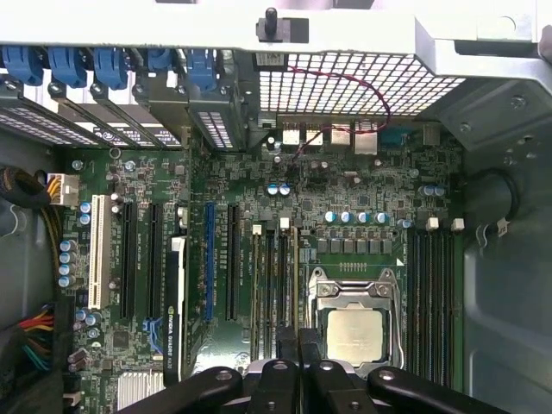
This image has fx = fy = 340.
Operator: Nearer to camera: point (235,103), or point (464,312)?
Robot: point (235,103)
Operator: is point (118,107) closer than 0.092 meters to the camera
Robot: no
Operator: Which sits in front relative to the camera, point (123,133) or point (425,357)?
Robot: point (123,133)
